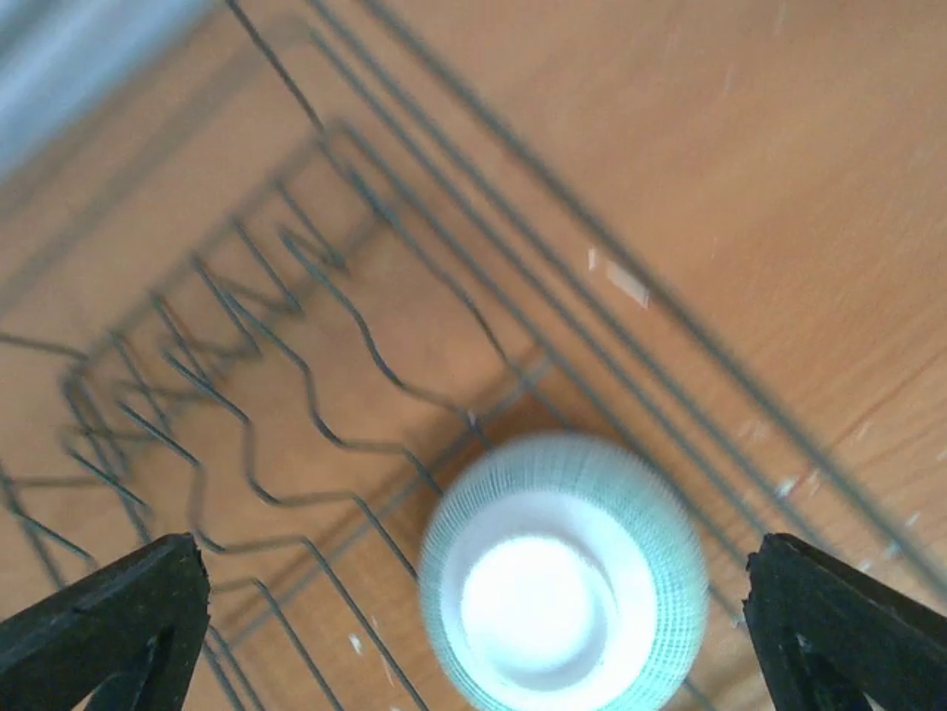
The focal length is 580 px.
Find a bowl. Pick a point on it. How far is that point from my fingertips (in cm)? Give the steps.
Where the fingertips would meet: pixel (477, 569), depth ≈ 9.5 cm
Bowl: pixel (564, 573), depth ≈ 17.6 cm
Forward = object depth - fingertip depth = 17.6 - 9.5 = 8.1 cm
Right of the fingertips ≈ 2.8 cm
Down from the fingertips ≈ 3.1 cm
Total distance = √(forward² + right² + down²) = √(8.1² + 2.8² + 3.1²) = 9.1 cm
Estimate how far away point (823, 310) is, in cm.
24.0
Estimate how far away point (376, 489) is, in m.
0.27
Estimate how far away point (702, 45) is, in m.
0.27
